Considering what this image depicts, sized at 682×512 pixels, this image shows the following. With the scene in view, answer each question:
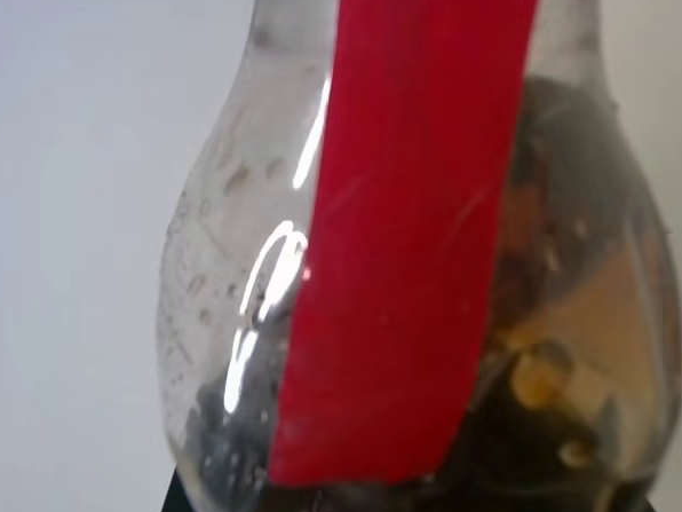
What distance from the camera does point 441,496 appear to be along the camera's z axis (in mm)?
61

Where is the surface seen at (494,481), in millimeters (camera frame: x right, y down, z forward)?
(22, 32, 64)

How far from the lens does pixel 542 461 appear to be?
7.1 cm

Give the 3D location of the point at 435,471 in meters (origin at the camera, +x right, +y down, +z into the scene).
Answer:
(0.014, 0.032, 0.067)

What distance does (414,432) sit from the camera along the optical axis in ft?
0.279

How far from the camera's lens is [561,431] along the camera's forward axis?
8.6 cm

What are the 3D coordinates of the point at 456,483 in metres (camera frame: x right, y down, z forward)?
(0.016, 0.032, 0.063)

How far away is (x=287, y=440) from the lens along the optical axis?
9.9 cm

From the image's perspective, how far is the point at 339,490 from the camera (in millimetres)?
63

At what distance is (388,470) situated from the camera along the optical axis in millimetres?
77

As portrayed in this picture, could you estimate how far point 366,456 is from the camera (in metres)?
0.084

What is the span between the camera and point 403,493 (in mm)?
62
